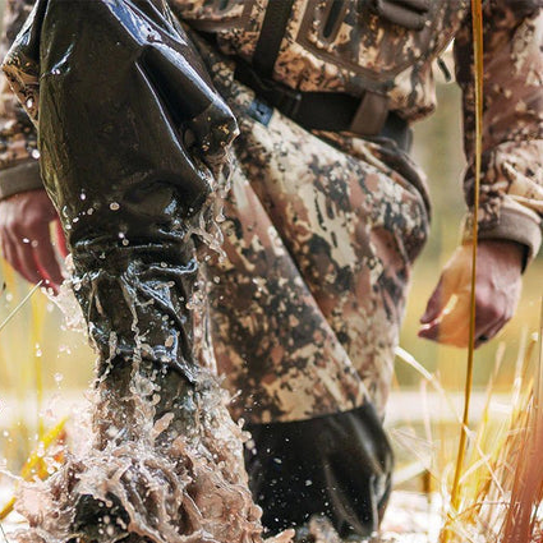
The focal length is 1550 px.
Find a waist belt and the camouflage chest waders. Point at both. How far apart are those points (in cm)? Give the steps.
Waist belt: at (328, 109), depth ~ 217.6 cm
Camouflage chest waders: at (312, 307), depth ~ 212.1 cm
Gap in the image plane ~ 28.0 cm
Depth gap = 217.6 - 212.1 = 5.5 cm
Straight-line distance = sqrt(gap in the image plane**2 + depth gap**2) = sqrt(28.0**2 + 5.5**2) = 28.5 cm
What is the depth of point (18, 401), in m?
2.529
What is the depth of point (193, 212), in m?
1.748
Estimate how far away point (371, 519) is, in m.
2.191
